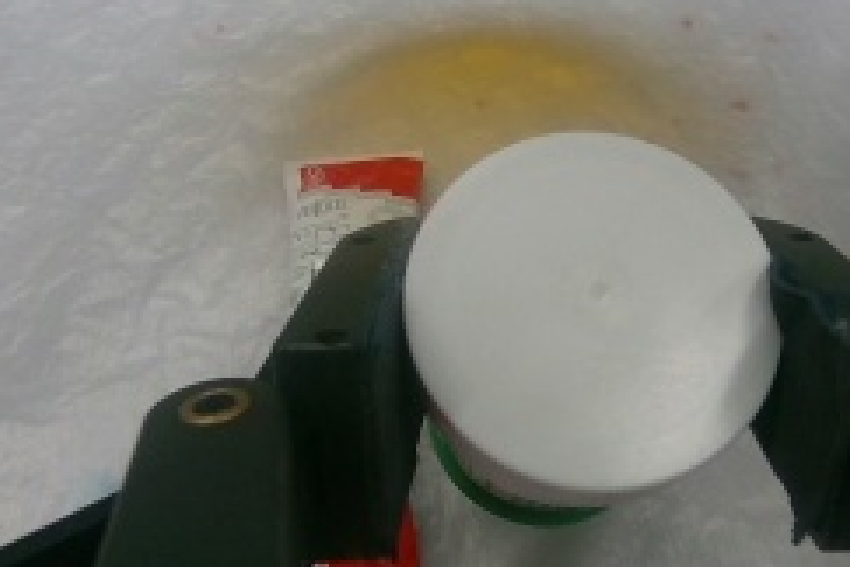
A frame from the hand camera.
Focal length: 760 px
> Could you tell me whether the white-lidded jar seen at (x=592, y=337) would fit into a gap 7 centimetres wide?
Yes
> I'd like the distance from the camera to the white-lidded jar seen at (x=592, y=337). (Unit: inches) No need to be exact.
Depth: 3 inches.
